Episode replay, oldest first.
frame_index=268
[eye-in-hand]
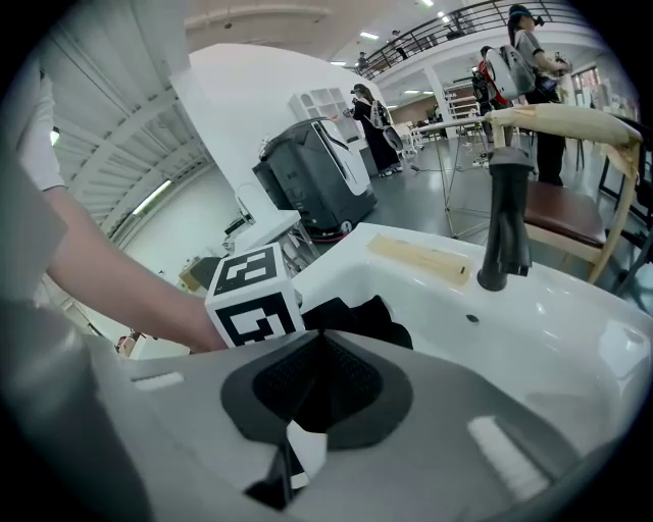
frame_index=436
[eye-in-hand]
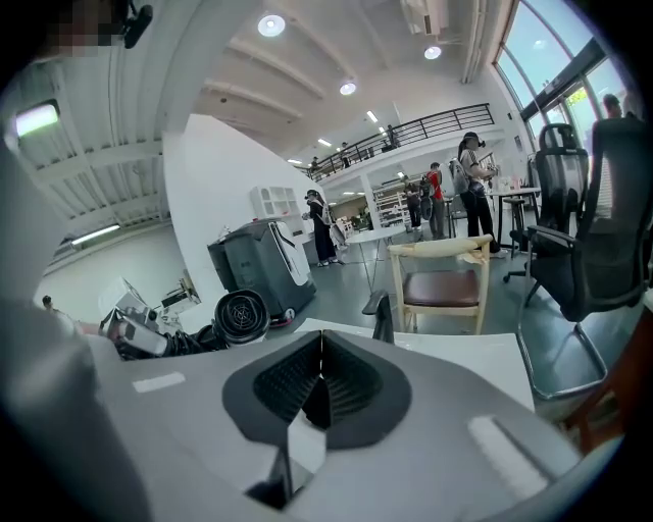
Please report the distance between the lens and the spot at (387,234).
3.6 feet
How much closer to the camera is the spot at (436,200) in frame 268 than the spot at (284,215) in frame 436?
6.4 feet
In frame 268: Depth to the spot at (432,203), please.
4.0 feet
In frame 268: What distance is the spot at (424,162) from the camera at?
7.2 feet
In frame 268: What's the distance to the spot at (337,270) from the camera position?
1.2 feet
